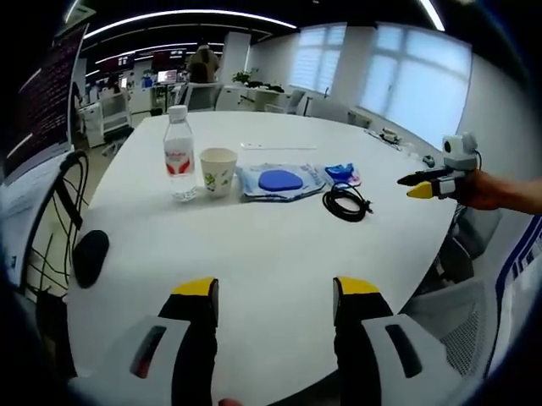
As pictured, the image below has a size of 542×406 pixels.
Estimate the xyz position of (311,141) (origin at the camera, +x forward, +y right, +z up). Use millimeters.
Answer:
(726, 148, 256)

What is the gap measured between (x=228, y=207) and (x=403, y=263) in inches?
14.46

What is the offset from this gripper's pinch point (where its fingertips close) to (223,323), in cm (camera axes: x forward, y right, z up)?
(4.2, -5.8, -9.1)

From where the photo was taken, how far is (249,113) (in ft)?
3.158

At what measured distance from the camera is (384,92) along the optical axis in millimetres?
2021

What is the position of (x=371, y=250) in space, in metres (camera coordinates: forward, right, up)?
(0.299, 0.181, -0.094)

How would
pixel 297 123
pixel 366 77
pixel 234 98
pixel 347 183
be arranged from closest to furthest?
pixel 347 183 → pixel 297 123 → pixel 366 77 → pixel 234 98

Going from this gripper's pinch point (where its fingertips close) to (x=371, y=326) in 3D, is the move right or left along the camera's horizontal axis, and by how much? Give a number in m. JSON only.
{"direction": "right", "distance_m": 0.042}

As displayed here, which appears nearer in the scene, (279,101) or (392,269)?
(392,269)

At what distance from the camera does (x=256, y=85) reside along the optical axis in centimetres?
306.5

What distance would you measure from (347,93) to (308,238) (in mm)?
3271

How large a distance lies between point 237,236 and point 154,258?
137 mm

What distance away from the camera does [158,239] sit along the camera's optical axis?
0.232 m

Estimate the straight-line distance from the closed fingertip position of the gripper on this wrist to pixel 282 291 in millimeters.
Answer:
114

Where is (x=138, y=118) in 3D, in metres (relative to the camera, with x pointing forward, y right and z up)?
(3.021, -3.339, 2.004)

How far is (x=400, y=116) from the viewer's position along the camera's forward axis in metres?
1.941

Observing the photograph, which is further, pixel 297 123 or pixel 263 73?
pixel 263 73

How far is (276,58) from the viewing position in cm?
393.5

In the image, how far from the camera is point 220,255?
0.241 metres

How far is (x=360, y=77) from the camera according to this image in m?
2.258

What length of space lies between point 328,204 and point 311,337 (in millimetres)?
271

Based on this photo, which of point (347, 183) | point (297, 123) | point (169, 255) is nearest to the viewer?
point (169, 255)

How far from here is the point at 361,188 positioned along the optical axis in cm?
48.7

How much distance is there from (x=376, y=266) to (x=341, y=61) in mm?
3646

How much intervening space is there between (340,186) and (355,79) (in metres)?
3.073

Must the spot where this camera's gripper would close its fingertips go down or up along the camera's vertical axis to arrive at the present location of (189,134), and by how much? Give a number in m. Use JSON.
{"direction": "up", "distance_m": 0.159}

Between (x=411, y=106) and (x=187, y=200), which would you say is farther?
(x=411, y=106)
